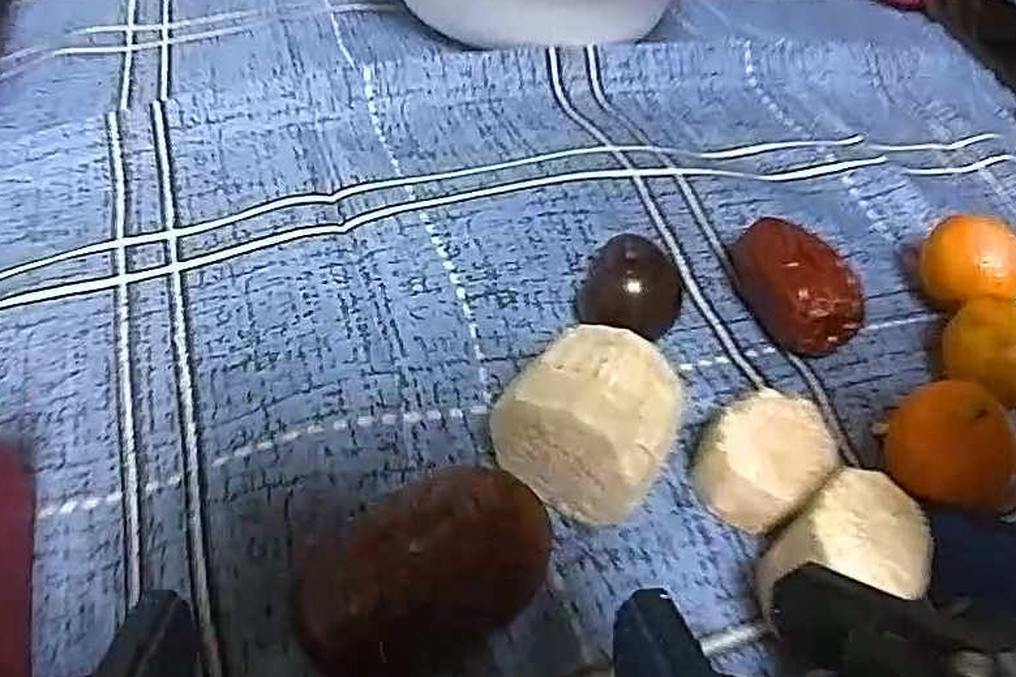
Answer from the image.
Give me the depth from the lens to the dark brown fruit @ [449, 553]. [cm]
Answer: That's 14.0 centimeters.
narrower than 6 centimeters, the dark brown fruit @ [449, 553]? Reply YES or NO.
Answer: YES
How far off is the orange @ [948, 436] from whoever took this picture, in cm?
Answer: Around 15.2 centimeters.
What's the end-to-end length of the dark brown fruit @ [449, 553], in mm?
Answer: It's about 51 millimeters long.
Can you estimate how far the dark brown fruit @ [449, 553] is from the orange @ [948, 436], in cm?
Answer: The distance is about 11.8 centimeters.
